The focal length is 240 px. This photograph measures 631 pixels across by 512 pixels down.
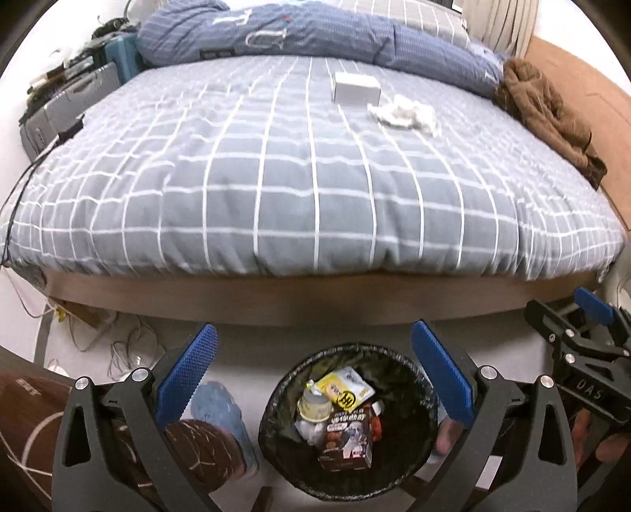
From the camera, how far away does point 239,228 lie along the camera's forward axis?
19.1 cm

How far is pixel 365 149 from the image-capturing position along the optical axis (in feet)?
0.73

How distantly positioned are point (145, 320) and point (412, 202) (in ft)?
2.55

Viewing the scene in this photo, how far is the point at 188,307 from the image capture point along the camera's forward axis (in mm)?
334

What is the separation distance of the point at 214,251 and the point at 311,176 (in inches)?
4.15

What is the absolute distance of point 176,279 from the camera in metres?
0.26

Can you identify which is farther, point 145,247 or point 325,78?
point 325,78

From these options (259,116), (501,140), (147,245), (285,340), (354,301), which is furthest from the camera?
(285,340)

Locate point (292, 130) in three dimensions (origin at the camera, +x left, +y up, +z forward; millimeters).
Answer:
(23, 141, 241)

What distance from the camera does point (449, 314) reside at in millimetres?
387

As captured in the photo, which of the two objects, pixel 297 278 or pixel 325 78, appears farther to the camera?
pixel 325 78

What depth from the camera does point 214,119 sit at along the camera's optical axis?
242 mm

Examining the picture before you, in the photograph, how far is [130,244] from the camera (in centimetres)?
18.8

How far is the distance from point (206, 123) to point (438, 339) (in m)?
0.30

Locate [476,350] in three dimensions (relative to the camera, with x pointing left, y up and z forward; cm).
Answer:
(-52.1, -29.3, 60.9)

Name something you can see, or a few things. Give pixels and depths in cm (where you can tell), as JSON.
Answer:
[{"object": "brown carton", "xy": [349, 440], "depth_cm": 36.2}, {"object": "black-lined trash bin", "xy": [275, 425], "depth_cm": 30.3}, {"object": "white crumpled tissue", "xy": [406, 114], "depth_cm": 26.7}, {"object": "brown garment", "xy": [548, 117]}, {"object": "blue quilt", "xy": [315, 35]}, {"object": "white box", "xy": [355, 89], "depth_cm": 29.9}]

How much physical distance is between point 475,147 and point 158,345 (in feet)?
2.88

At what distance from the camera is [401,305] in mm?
335
